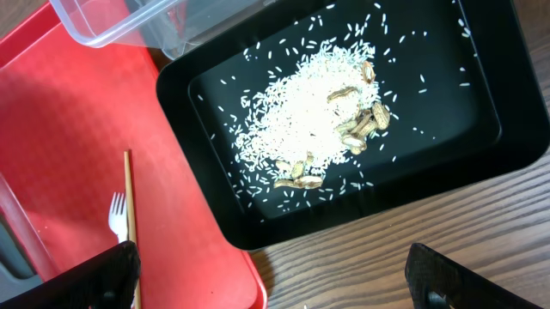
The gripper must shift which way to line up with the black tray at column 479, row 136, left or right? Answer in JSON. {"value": "right"}
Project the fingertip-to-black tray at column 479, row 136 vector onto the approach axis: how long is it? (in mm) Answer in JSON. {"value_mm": 150}
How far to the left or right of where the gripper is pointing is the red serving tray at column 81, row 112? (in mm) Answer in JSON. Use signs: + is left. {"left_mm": 221}
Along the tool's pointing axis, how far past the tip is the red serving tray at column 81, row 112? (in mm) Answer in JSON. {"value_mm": 236}
